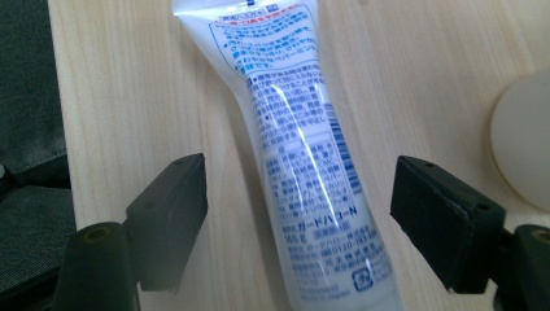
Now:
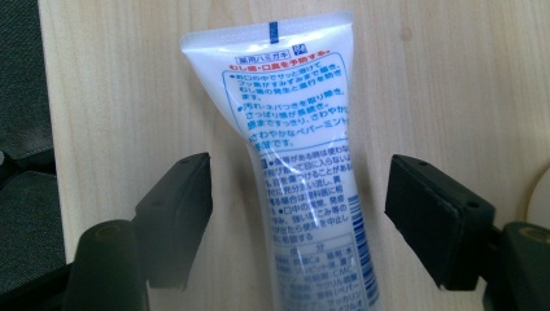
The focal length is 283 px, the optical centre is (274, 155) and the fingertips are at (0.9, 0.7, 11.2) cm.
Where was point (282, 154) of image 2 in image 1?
[263, 72]
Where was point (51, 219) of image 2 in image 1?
[52, 222]
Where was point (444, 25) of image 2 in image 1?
out of view
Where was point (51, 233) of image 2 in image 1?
[52, 235]
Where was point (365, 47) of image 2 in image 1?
[329, 12]
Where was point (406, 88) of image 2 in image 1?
[369, 42]
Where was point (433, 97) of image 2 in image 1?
[393, 48]
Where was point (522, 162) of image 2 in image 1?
[478, 96]
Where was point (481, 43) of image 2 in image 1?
[426, 2]
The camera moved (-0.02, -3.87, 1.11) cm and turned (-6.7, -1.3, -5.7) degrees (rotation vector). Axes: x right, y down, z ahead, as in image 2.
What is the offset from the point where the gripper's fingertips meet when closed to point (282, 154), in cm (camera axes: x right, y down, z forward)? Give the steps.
Match in image 1: (263, 72)
Lens distortion: small
Without the rotation = (263, 72) rotated by (6.7, 1.3, 5.7) degrees = (279, 34)
Shift in y = 34 - 154 = -120 px
Pixels from centre = 34 - 155 = -121 px
Depth = (focal length * move down - pixels from centre * move ahead) / shift = (283 * (-3.87) - (-121) * 1.11) / (-120) = (-1095.21 - (-134.31)) / (-120) = -960.9 / (-120) = 8.0 cm
Right of the camera = (x - centre x) * depth / focal length = (282 - 274) * 8.0 / 283 = 0.2 cm
Down from the camera = (y - centre y) * depth / focal length = (154 - 155) * 8.0 / 283 = 0.0 cm
Offset = (right, down, depth) - fingertips = (0.2, 0.0, 8.0) - (0.9, 0.7, 11.2) = (-0.7, -0.7, -3.2) cm
Would closing now pinch that exact spot? maybe
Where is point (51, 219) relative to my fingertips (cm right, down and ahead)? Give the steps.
Match in image 1: (52, 222)
Lens distortion: small
Without the rotation = (52, 222) rotated by (6.7, 1.3, 5.7) degrees = (62, 166)
Shift in y = 166 - 219 = -53 px
Pixels from centre = 166 - 155 = 11 px
Depth = (focal length * move down - pixels from centre * move ahead) / shift = (283 * (-3.87) - 11 * 1.11) / (-53) = (-1095.21 - 12.21) / (-53) = -1107.42 / (-53) = 20.9 cm
Right of the camera ≈ -16.7 cm
Down from the camera ≈ 4.8 cm
Offset = (right, down, depth) - fingertips = (-16.7, 4.8, 20.9) - (0.9, 0.7, 11.2) = (-17.6, 4.1, 9.7) cm
Would closing now pinch that exact spot? no
